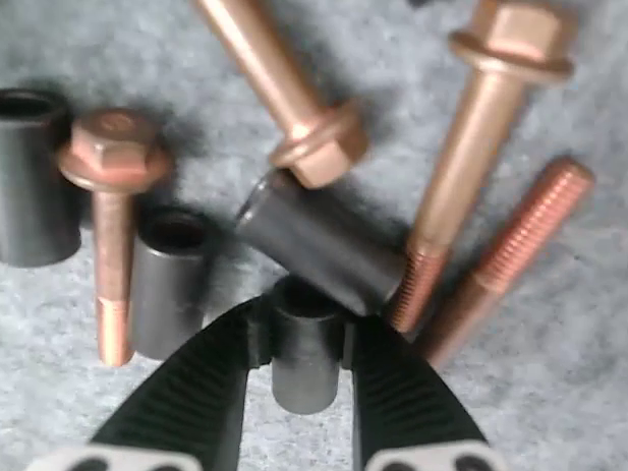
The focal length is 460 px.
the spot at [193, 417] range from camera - 86 millimeters
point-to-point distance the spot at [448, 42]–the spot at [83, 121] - 66 millimeters
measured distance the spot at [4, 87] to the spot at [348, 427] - 130 millimeters
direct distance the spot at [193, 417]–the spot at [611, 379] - 109 millimeters
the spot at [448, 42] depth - 74 millimeters
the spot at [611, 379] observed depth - 122 millimeters
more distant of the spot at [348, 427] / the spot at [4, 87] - the spot at [348, 427]
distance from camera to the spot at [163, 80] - 92 millimeters
